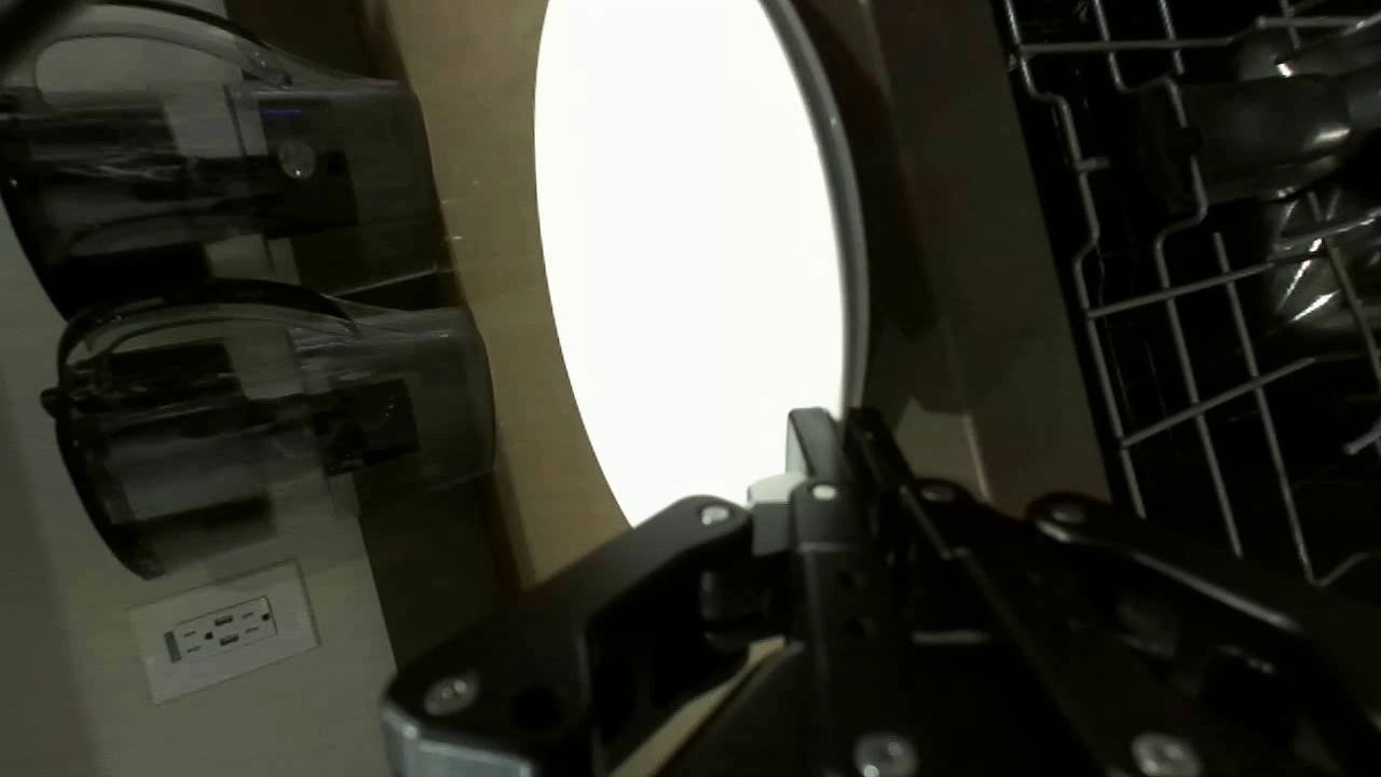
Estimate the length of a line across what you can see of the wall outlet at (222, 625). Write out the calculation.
Actual size ≈ 7.6 cm
Endpoints: (210, 586), (238, 674)
Size in pixels = √((238 - 210)² + (674 - 586)²) = 92 px
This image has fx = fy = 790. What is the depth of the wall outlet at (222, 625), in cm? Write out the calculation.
Depth = focal length · actual size / size in pixels = 790 · 7.6 / 92 = 65.3 cm
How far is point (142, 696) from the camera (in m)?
0.628
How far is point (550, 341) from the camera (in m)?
0.443
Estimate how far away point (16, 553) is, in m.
0.602
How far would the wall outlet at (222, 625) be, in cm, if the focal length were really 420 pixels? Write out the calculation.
Depth = focal length · actual size / size in pixels = 420 · 7.6 / 92 = 34.7 cm
